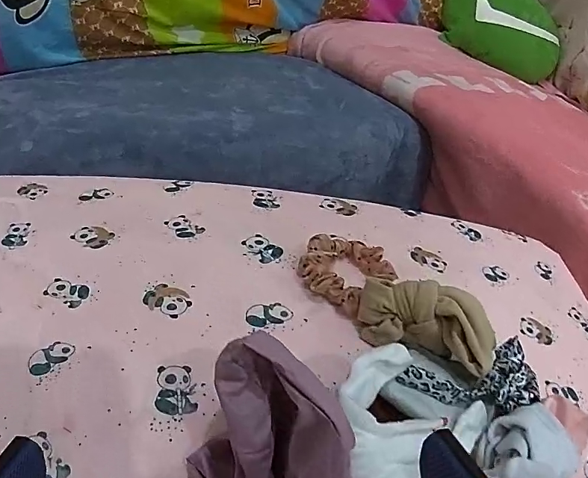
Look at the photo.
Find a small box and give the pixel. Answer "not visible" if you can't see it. not visible
